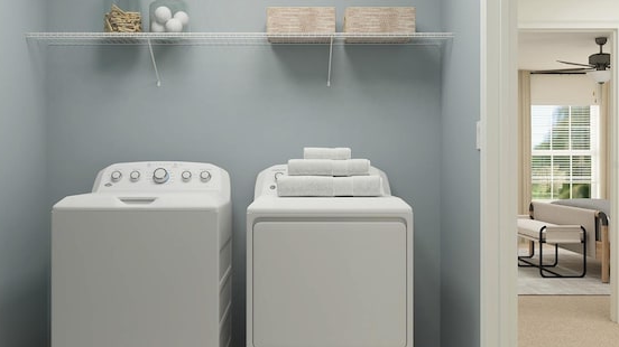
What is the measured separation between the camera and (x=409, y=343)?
6.31ft

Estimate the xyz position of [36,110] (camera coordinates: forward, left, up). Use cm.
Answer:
(253, 127, 29)

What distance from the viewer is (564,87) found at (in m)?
8.02

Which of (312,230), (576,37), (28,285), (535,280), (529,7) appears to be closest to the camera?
(312,230)

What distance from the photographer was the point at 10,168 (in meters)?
2.31

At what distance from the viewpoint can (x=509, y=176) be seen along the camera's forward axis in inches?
78.0

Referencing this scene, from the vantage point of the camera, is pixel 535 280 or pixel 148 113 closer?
pixel 148 113

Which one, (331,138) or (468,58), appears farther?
(331,138)

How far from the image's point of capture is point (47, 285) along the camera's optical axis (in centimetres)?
266

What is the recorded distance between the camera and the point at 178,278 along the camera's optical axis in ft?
6.34

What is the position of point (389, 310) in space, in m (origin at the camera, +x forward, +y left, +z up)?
(1.91, -0.27, -0.47)

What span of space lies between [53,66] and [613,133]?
3452mm

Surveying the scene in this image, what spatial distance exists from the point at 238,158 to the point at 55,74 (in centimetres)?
98

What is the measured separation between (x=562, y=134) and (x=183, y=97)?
695 cm

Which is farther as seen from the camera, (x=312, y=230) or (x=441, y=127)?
(x=441, y=127)

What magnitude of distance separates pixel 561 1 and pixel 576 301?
2121 mm

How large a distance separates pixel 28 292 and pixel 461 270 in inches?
75.2

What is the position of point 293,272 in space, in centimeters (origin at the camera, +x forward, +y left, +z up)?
(190, 6, -34)

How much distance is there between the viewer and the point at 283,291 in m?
1.90

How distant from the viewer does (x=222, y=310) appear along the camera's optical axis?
219 centimetres

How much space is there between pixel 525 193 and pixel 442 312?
580 cm

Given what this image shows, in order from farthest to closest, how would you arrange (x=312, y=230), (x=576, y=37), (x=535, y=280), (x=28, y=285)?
(x=576, y=37) → (x=535, y=280) → (x=28, y=285) → (x=312, y=230)

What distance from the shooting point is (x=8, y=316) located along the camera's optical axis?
228cm
